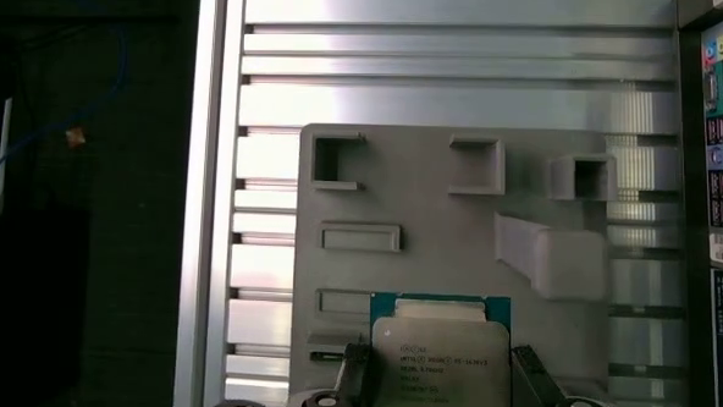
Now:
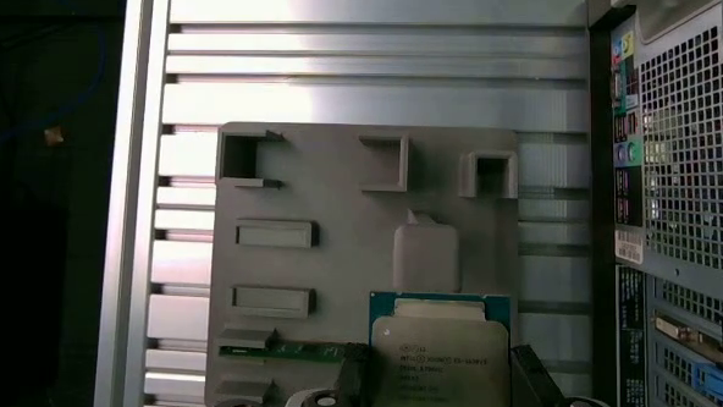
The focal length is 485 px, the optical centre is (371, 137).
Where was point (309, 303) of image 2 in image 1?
hidden
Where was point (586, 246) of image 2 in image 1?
[678, 249]
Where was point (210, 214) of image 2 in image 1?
[290, 217]
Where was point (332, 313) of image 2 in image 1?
hidden
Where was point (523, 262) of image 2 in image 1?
[612, 265]
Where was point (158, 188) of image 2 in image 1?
[235, 191]
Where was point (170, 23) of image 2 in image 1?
[245, 24]
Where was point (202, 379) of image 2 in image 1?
[285, 385]
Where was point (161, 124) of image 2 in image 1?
[238, 125]
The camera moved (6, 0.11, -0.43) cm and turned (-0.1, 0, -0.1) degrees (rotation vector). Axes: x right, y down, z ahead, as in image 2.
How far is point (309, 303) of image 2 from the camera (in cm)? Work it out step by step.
Match in image 1: hidden, so can't triangulate
Depth by eye ≈ 33.1 cm
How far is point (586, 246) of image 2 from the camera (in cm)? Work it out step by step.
Match in image 1: (678, 249)
Lens distortion: small
Corrected for the turn = (678, 249) rotated by (0.1, 0, 0.1) degrees = (678, 249)
Disparity in x = 678 - 586 = 92 px
Pixels from centre = 678 - 371 = 307 px
Depth = (focal length * move right - pixels from centre * move ahead) / disparity = (485 * 6 - 307 * (-0.43)) / 92 = (2910 - (-132.01)) / 92 = 3042.01 / 92 = 33.1 cm
